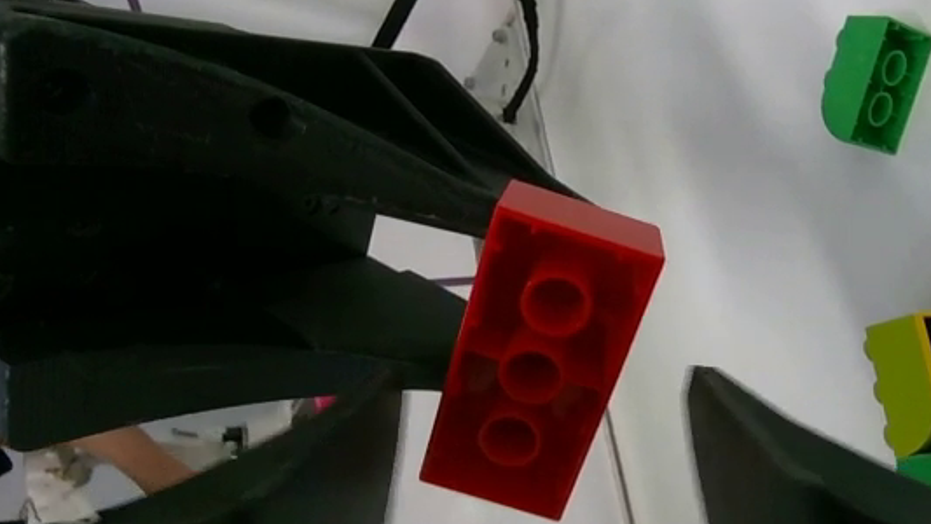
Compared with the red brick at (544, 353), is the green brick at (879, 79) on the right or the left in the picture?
Right
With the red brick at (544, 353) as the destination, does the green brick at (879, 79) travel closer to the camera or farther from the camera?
Closer
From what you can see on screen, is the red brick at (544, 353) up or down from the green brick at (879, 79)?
Down
